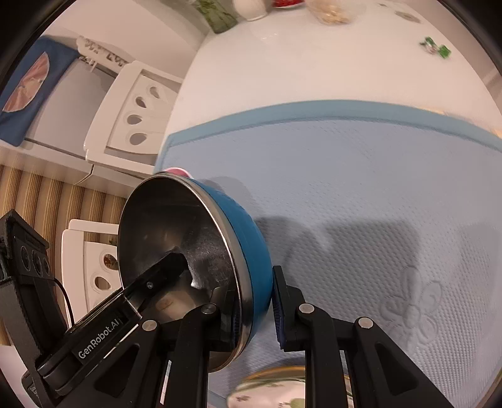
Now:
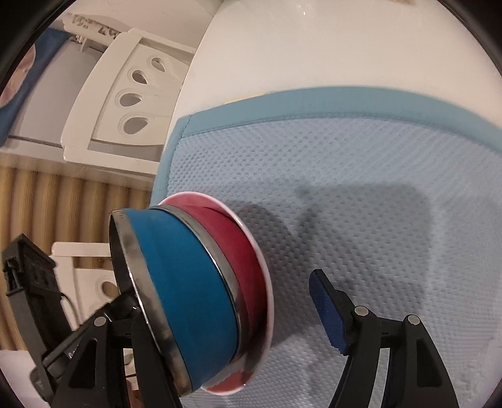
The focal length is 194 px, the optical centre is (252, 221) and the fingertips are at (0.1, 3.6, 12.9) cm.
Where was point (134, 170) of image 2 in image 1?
[136, 171]
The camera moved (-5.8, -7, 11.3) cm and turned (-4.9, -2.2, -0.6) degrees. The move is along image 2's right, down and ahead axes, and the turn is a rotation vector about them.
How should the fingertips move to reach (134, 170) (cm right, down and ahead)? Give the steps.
Same point in image 1: (136, 171)
Lens distortion: too large to triangulate
Depth ≈ 26.9 cm
Right of the camera ≈ -19.4 cm
Down from the camera ≈ -8.4 cm
Offset = (right, down, depth) - fingertips = (-19.4, -8.4, 26.9) - (0.1, 3.6, 12.9) = (-19.5, -12.0, 14.0) cm
Would closing now pinch that exact spot? no
